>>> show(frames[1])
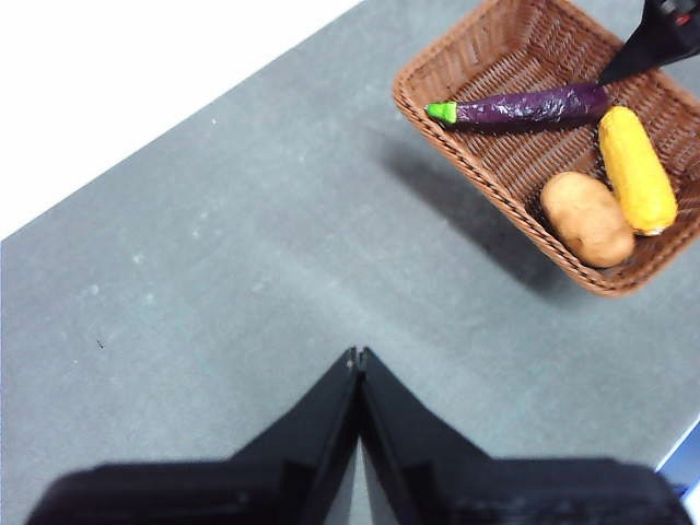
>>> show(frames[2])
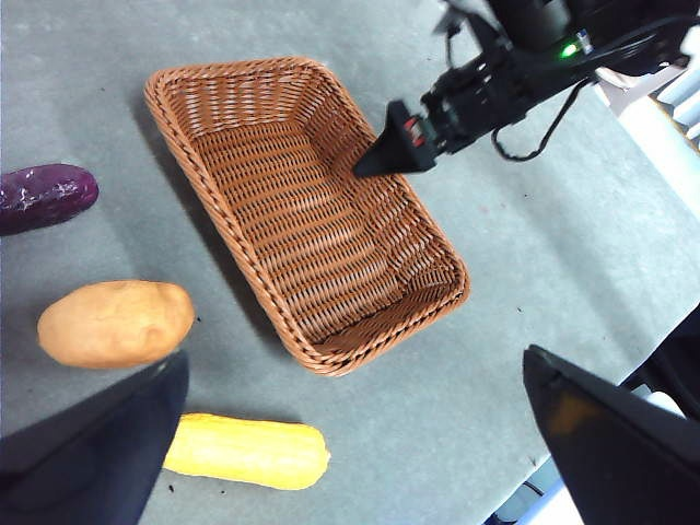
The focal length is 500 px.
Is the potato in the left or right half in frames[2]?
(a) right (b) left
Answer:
b
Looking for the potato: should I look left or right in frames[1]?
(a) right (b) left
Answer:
a
